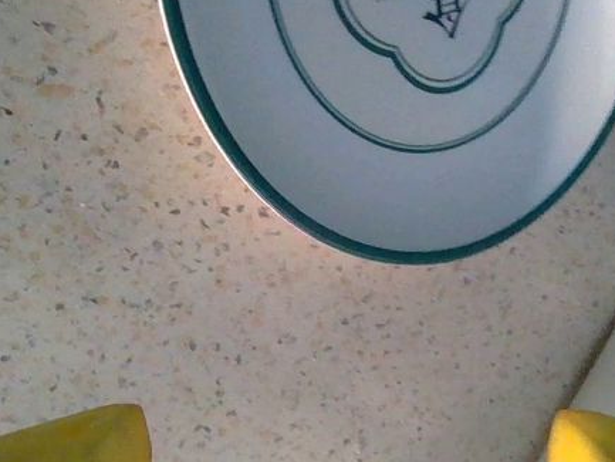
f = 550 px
Input: distance from camera to the green-rimmed plate located at (411, 66)?
Output: 7.0 inches
Input: delta depth the spot at pixel (188, 255) vs the spot at pixel (147, 461)?
Output: 2.7 inches
Input: Of the spot at pixel (31, 452) and the countertop located at (57, 179), is the latter farther from the camera? Write 1 for yes and 0 for no.
Output: 1
Input: Which of these is closer to the viewer: the spot at pixel (200, 125) or the spot at pixel (4, 457)?
Output: the spot at pixel (4, 457)
